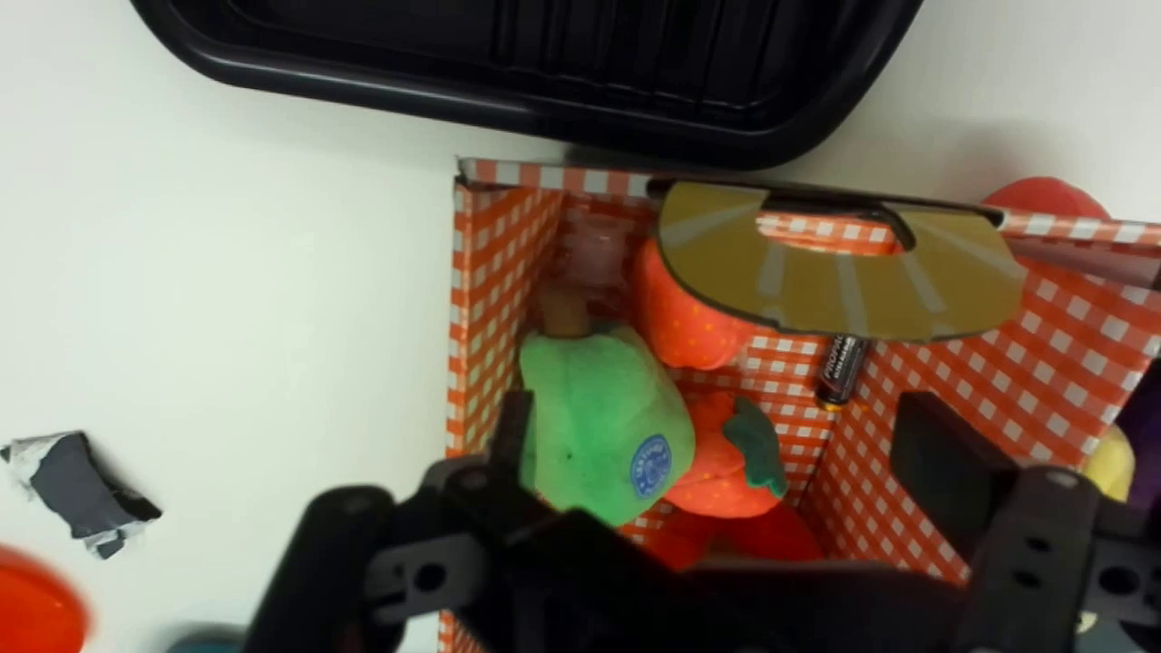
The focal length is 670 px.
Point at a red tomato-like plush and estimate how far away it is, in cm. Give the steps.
Location: (695, 336)
Edge pixels: (632, 278), (729, 360)
Apparent size = √((729 − 632)² + (360 − 278)²) = 127 px
Physical size ≈ 4.4 cm
Depth = focal length × physical size / apparent size = 670 × 4.4 / 127 = 23.2 cm
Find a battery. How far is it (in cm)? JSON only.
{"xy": [828, 388], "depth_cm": 27.6}
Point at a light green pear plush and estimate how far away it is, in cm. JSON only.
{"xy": [610, 429], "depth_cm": 21.4}
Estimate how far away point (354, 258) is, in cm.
28.2
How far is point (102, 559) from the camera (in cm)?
36.8
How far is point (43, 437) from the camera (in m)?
0.344
